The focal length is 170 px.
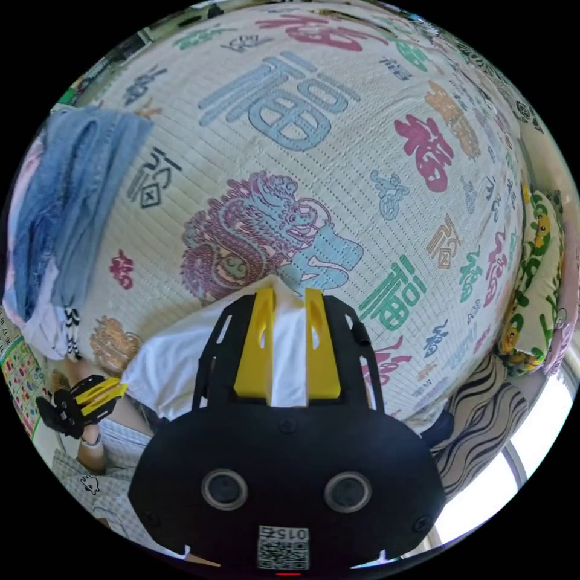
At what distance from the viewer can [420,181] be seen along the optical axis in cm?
14.5

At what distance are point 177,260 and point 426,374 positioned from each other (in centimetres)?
48.0

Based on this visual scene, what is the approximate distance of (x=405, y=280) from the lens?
0.186 metres

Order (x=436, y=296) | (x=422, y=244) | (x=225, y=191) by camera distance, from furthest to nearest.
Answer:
(x=436, y=296) > (x=422, y=244) > (x=225, y=191)

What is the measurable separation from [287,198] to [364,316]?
157mm

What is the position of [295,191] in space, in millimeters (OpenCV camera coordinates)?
(4, -95, 141)

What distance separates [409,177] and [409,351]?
255 millimetres

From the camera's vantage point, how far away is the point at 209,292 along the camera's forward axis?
16.3 cm

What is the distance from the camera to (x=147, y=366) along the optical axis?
0.603 ft

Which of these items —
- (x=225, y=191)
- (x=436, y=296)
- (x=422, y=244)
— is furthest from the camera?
(x=436, y=296)

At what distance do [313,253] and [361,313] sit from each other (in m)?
0.095

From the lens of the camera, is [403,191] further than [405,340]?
No

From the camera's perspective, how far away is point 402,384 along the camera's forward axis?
0.885 ft

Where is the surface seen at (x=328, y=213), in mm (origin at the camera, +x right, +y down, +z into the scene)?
(36, -78, 152)

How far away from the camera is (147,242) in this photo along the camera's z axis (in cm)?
13.5

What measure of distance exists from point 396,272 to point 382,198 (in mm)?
87

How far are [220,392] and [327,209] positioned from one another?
164mm

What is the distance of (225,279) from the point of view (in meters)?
0.161

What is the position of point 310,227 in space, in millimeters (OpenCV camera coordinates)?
(19, -64, 155)

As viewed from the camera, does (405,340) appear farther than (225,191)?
Yes

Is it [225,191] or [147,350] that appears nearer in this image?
[225,191]

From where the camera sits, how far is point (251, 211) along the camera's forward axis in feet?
0.468

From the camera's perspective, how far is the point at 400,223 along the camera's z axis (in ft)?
0.529
